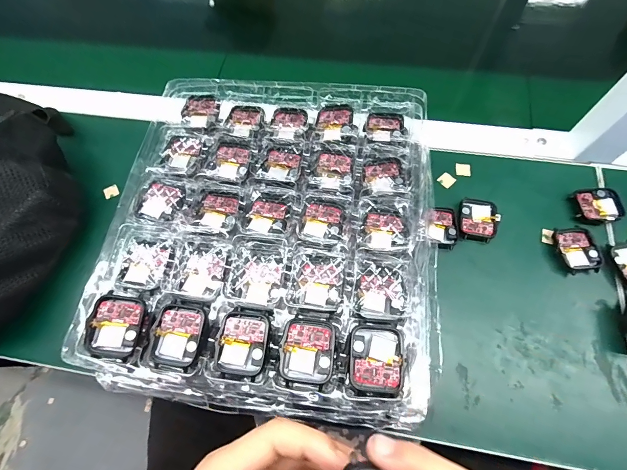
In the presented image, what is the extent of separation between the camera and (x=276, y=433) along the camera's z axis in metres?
0.180

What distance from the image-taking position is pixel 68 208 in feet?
1.126

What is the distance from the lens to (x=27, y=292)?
33.0cm

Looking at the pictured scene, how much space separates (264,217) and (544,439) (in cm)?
30.2

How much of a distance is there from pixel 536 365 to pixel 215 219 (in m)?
0.315

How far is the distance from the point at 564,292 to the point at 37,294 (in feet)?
1.719

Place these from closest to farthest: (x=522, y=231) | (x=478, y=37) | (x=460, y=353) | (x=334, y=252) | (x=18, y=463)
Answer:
1. (x=334, y=252)
2. (x=460, y=353)
3. (x=522, y=231)
4. (x=478, y=37)
5. (x=18, y=463)

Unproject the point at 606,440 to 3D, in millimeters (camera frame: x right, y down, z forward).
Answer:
(244, 171, 275)

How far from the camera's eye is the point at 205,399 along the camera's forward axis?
0.262 m

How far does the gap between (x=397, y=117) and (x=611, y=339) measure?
287mm

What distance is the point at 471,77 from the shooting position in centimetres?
44.1

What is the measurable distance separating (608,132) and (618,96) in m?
0.033

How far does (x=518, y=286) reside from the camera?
1.066 ft

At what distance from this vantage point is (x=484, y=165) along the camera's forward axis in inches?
14.94

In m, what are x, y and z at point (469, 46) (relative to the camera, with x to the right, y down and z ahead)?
(0.341, -0.414, 0.725)

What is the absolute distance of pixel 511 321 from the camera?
0.313 m

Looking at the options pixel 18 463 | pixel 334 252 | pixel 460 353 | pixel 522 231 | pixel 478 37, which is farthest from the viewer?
pixel 18 463

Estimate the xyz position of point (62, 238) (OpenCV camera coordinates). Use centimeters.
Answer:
(-25.9, 0.3, 34.2)

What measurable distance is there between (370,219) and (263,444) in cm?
18.1

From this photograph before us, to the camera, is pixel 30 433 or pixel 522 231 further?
pixel 30 433

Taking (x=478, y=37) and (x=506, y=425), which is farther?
(x=478, y=37)

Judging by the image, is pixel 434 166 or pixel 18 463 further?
pixel 18 463

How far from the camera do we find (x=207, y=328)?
0.251 m
